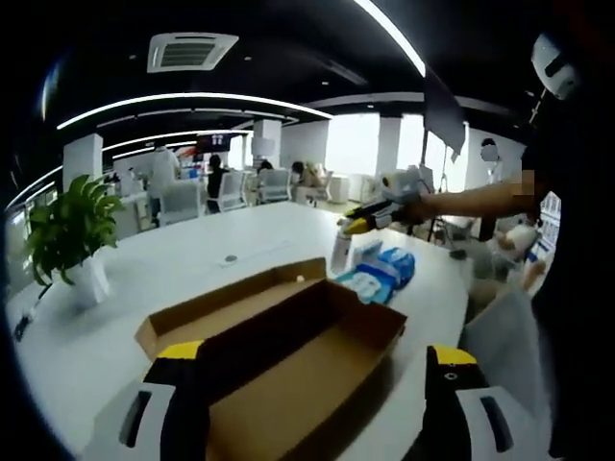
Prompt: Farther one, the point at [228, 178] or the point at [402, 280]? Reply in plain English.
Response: the point at [228, 178]

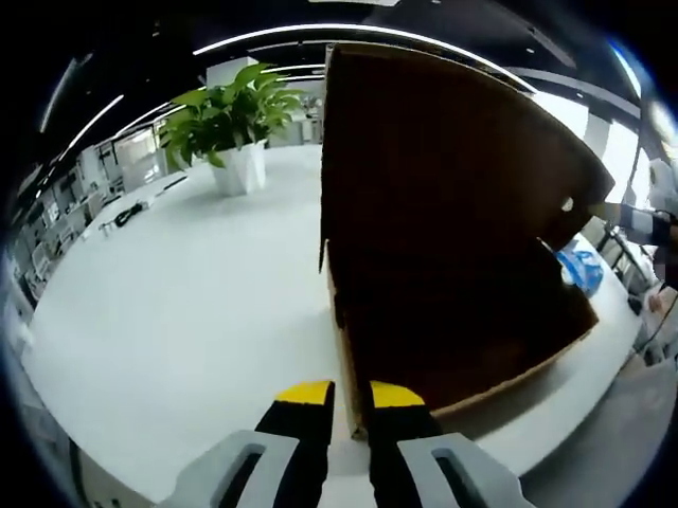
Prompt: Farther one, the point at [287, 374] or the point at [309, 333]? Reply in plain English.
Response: the point at [309, 333]

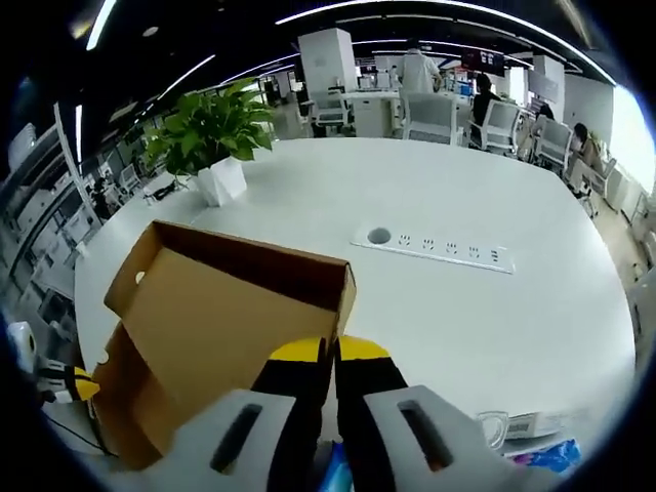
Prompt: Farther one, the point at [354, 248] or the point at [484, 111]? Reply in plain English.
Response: the point at [484, 111]

